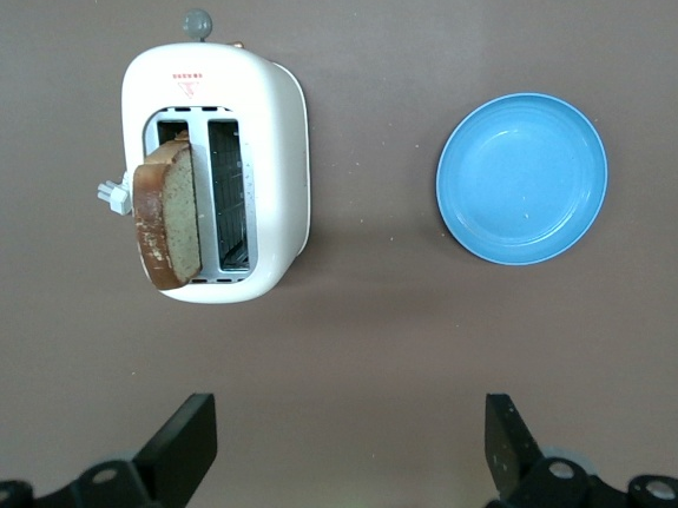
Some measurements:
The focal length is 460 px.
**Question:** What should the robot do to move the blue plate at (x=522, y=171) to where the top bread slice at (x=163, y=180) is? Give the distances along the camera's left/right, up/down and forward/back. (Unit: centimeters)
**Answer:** 32 cm left, 3 cm down and 22 cm back

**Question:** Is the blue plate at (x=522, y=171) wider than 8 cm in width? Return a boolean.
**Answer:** True

